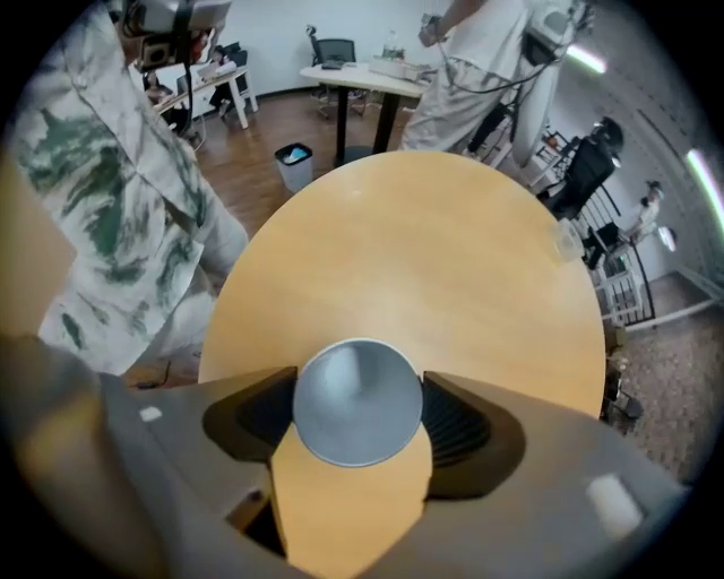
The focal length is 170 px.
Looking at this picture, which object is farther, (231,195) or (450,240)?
(231,195)

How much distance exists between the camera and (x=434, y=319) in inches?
7.66

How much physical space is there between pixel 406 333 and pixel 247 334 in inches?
7.04

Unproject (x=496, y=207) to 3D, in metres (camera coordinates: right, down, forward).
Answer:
(0.277, -0.166, 0.281)

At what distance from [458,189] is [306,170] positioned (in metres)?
1.113

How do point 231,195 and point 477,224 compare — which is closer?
point 477,224

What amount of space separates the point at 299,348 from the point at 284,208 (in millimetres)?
191

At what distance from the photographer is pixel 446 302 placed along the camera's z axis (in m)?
0.203

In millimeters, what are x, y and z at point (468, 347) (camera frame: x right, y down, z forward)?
(134, 76, 187)

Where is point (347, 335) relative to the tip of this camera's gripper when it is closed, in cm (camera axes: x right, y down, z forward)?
(-0.8, -0.2, 7.2)

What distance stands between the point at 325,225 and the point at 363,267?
7.9 centimetres

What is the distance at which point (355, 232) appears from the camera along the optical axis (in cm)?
22.0

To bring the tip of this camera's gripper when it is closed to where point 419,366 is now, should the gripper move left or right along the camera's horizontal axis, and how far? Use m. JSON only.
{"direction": "right", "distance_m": 0.071}

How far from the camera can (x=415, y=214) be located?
0.793 ft

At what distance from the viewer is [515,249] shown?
25.2 centimetres

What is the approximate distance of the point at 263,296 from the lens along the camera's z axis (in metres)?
0.180

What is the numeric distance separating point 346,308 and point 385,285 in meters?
0.053

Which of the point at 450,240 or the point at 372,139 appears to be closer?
the point at 450,240

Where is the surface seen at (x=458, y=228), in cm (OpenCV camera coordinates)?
(15.5, -9.4, 24.4)

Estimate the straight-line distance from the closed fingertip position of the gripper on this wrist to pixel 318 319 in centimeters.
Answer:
8.6

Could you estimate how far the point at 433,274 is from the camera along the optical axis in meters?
0.213

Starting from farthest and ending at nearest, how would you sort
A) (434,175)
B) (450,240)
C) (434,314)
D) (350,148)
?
(350,148)
(434,175)
(450,240)
(434,314)

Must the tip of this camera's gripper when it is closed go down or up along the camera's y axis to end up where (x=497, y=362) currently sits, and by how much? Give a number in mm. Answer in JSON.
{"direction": "down", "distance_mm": 49}

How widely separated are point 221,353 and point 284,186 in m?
1.421

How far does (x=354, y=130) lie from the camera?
4.913 feet

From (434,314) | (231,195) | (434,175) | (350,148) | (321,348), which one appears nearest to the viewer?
(321,348)

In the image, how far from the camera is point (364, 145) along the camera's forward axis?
140.8cm
